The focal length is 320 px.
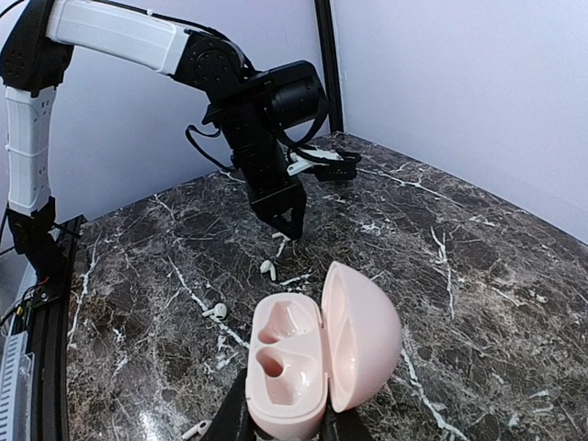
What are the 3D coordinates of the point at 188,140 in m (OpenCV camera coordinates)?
(-0.228, -0.192, 0.705)

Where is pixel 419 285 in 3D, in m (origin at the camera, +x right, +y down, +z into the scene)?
(0.159, 0.076, 0.346)

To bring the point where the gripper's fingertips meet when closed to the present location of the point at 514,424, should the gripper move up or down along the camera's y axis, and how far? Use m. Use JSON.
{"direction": "down", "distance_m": 0.125}

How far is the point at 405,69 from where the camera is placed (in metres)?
0.585

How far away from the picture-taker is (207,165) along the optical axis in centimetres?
75.5

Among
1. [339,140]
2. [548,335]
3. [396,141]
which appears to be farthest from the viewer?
[339,140]

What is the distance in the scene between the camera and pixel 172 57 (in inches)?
10.95

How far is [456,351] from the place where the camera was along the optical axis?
0.861 ft

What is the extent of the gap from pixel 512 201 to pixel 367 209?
28.5 cm

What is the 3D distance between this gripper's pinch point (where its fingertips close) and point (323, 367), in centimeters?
2.5

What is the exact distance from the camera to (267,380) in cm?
7.3

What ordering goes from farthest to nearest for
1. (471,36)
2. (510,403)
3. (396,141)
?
(396,141) > (471,36) > (510,403)

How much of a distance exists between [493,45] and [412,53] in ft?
0.614

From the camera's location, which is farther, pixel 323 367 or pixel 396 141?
pixel 396 141

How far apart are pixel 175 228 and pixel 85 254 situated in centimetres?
18.4

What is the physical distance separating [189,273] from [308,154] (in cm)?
22.9

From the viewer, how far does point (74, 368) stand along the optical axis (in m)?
0.295

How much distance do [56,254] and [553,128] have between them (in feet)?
2.793

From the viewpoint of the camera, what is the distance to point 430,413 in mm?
80

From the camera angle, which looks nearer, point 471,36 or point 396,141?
point 471,36

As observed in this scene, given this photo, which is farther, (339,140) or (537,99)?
(339,140)

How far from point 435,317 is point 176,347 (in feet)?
0.937

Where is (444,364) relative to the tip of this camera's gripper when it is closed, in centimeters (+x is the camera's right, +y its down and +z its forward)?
(15.2, 8.5, 16.1)

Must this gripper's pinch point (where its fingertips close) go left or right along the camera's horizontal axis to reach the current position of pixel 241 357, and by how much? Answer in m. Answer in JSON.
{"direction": "left", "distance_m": 0.046}

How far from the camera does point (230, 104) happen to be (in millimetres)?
319

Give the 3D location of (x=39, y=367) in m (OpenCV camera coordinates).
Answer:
(-0.322, 0.190, 0.293)

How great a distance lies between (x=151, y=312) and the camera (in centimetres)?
36.9
